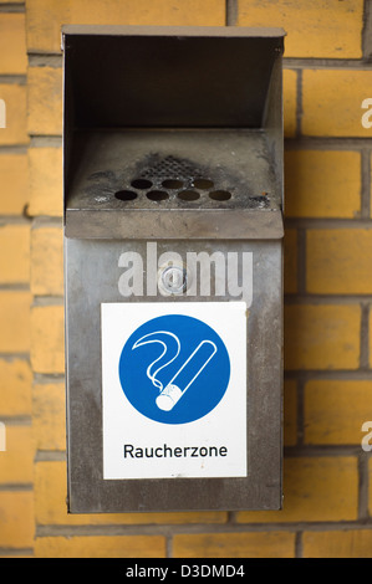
Say the depth of the white sticker sign at [174, 389].
Answer: 87.0 cm.
What's your best estimate of how long the yellow brick at [60, 516] is?
Answer: 25.2 cm.
In the real world, how wide is the metal canopy hood?
Answer: 24.9 cm.
Check whether the width of the blue circular sign at [174, 369] is under 30 cm.
Answer: Yes.
Guess the length of the metal ashtray box.
Answer: 51.9 cm.
Exceeds 24 cm in width: the white sticker sign at [174, 389]?
Answer: No.
Can you tell how far the blue circular sign at [174, 369] is from the camera?
Answer: 86.9 cm.
Give your best guess for how wide the metal ashtray box is.
Answer: 23.1 cm.
